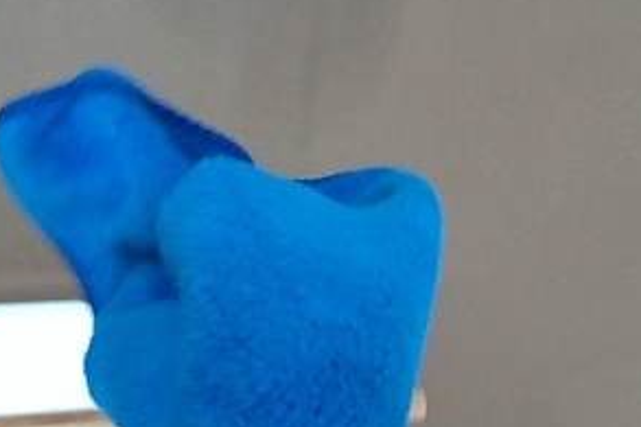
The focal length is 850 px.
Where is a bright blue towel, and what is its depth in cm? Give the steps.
Position in the image: (259, 303)
Endpoints: (108, 412), (432, 298)
Span in the image = √((432 − 108)² + (412 − 298)²) = 343 px
True span ≈ 5.6 cm
Distance = focal length × true span / span in the image = 850 × 5.6 / 343 = 13.9 cm
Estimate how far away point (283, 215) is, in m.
0.136
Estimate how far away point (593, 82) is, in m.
0.487
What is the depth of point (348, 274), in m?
0.131
